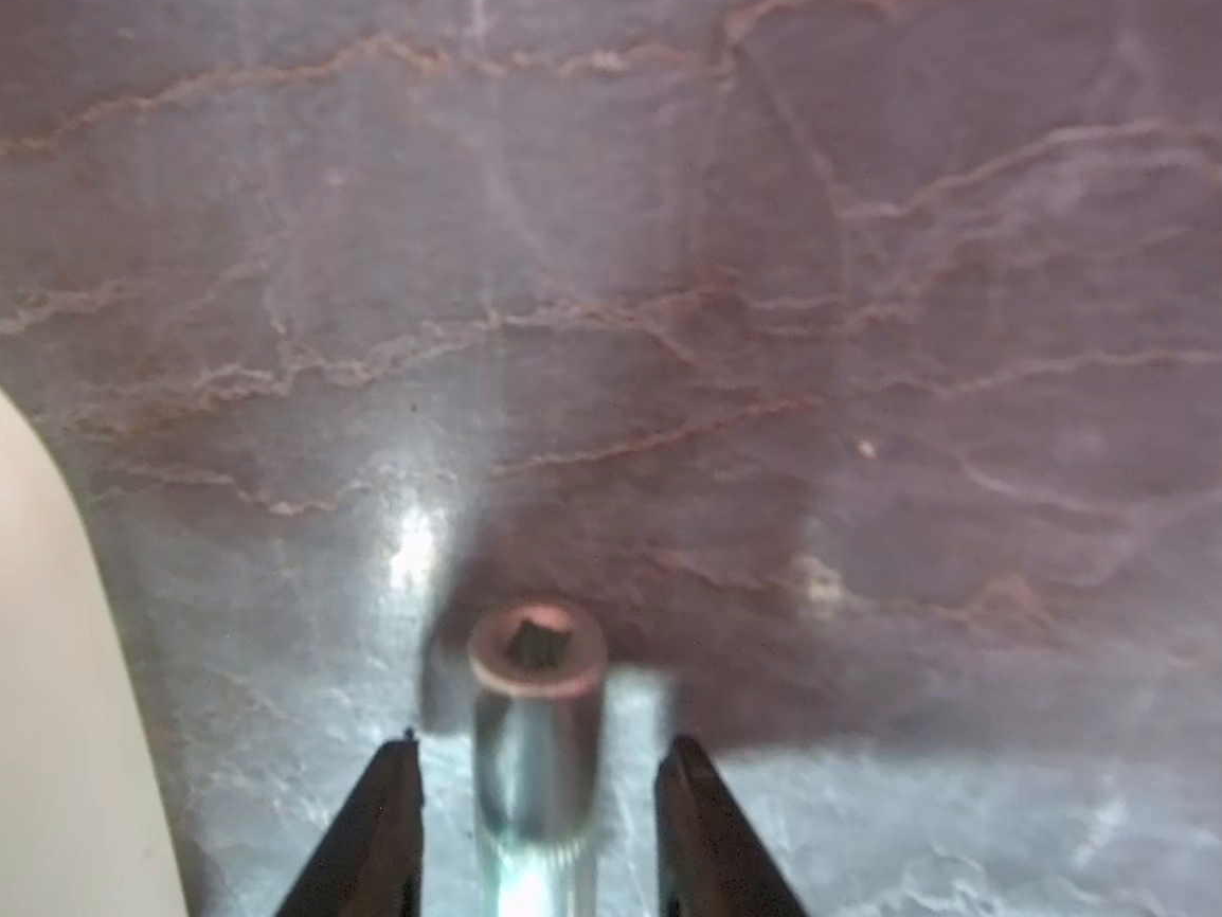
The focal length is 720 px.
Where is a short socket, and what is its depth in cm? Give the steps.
Location: (537, 641)
Edges: (475, 796), (596, 796)
Size in the image = 596 - 475 = 121 px
True size: about 1.5 cm
Depth = focal length * true size / size in the image = 720 * 1.5 / 121 = 8.9 cm
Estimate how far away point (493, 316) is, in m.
0.082
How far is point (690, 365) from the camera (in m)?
0.081
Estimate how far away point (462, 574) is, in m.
0.094
